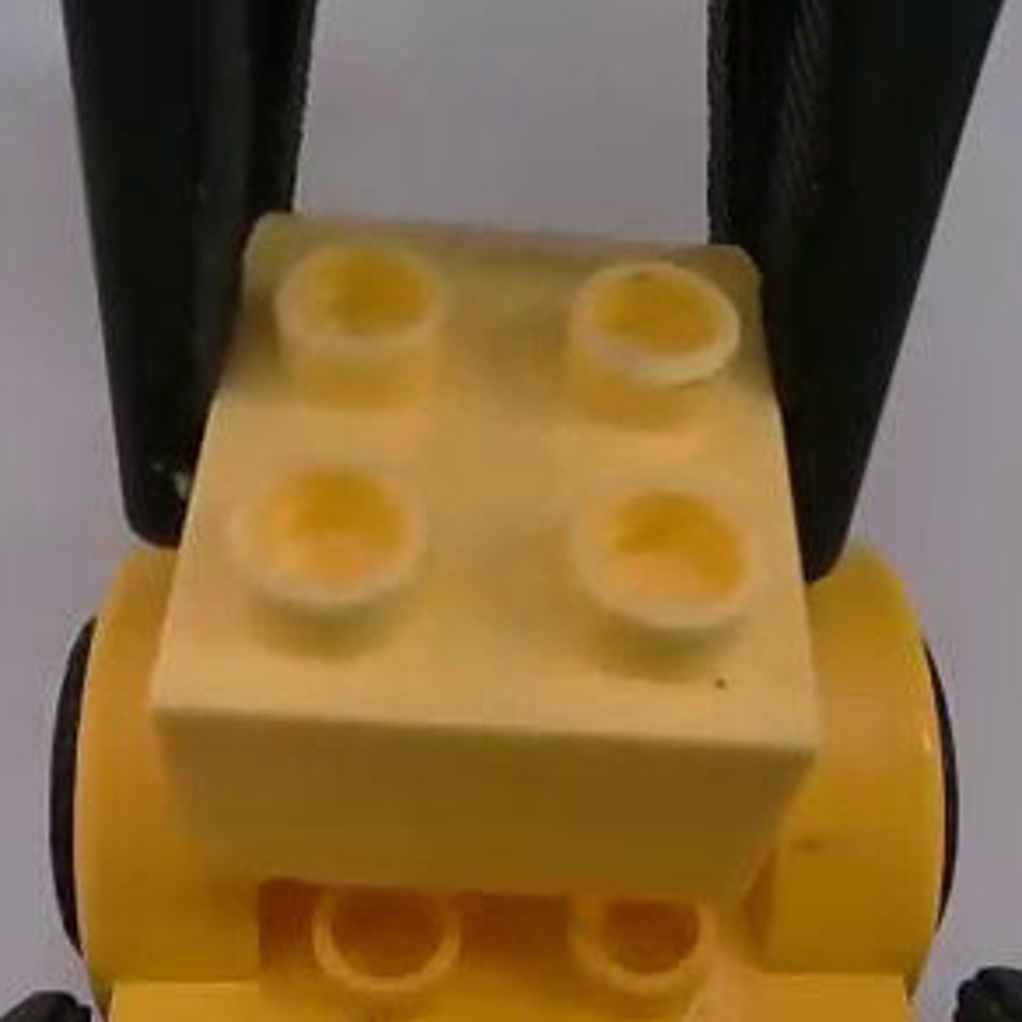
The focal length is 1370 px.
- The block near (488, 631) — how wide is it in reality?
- 3.2cm
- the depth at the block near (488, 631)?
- 7.0cm
